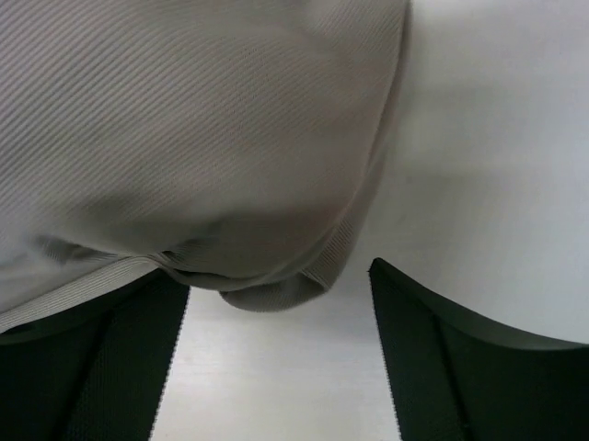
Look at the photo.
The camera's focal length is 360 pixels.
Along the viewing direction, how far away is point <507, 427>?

5.9 centimeters

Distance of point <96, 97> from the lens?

8.8 centimeters

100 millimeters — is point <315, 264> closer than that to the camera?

no

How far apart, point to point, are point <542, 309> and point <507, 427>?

12.9 centimeters

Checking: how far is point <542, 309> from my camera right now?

16.2 centimeters

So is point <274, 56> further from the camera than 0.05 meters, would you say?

yes

